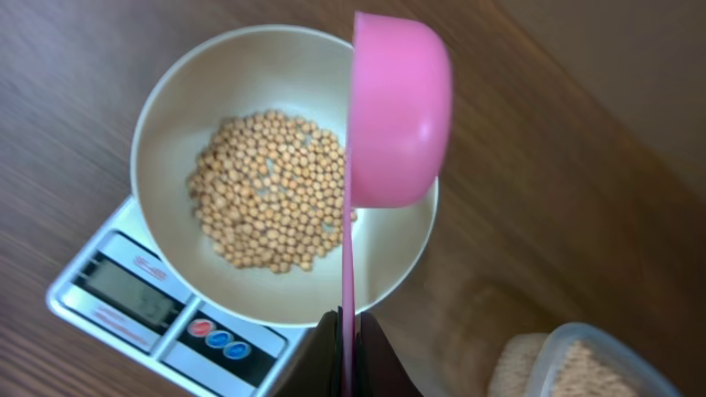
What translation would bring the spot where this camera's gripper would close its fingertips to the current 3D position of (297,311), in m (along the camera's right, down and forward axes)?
(-0.029, 0.028, 0.104)

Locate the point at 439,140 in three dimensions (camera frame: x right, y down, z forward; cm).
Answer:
(2.7, -1.7, 10.7)

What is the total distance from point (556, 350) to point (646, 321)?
0.764ft

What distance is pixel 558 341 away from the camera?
0.908ft

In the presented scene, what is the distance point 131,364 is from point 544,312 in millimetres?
368

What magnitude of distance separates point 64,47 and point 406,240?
0.281 m

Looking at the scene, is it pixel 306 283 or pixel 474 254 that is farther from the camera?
pixel 474 254

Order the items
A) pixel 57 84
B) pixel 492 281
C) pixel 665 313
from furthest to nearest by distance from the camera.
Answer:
pixel 665 313 → pixel 492 281 → pixel 57 84

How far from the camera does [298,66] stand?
0.757ft

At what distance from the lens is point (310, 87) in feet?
0.805

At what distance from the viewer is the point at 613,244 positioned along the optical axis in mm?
413

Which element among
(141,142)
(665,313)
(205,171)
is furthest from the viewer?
(665,313)

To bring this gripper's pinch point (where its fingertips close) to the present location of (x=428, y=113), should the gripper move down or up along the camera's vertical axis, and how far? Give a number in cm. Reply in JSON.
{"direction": "up", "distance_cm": 5.9}

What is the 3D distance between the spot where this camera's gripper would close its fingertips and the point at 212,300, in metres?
0.101

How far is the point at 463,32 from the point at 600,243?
285 millimetres

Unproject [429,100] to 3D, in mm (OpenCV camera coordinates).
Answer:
(23, -28, 103)

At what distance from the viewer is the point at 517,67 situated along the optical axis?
40.7 centimetres

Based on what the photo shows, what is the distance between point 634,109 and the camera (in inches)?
17.32

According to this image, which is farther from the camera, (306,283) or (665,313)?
(665,313)

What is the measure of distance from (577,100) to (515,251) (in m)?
0.215

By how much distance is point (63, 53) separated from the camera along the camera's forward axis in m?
0.257

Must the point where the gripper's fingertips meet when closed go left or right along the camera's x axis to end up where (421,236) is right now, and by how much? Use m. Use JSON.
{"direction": "right", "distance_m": 0.044}

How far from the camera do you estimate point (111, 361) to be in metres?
0.237

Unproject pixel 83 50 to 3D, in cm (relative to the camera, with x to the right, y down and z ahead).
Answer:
(-19.6, -10.9, 26.1)

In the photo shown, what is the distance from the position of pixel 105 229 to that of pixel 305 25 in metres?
0.234

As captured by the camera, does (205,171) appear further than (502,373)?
No

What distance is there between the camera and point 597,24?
394 millimetres
